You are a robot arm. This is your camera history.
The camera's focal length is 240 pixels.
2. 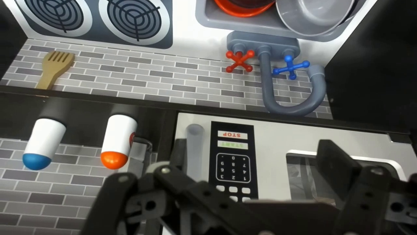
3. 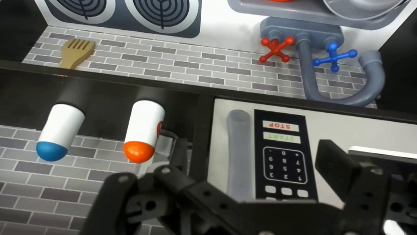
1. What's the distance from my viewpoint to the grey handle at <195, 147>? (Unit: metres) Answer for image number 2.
0.222 metres
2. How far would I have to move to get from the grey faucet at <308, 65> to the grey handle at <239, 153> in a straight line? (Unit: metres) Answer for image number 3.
0.226 metres
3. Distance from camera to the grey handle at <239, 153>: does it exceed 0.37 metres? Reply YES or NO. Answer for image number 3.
NO
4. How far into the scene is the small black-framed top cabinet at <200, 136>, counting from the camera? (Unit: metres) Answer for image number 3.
0.200 metres
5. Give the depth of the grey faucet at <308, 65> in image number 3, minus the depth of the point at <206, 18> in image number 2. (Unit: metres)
-0.058 metres
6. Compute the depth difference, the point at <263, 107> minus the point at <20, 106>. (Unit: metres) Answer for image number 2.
0.162 metres
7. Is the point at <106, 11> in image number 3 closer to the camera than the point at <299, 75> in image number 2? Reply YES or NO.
YES
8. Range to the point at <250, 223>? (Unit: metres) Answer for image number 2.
0.074 metres
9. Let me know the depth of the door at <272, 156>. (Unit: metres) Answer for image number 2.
0.248 metres
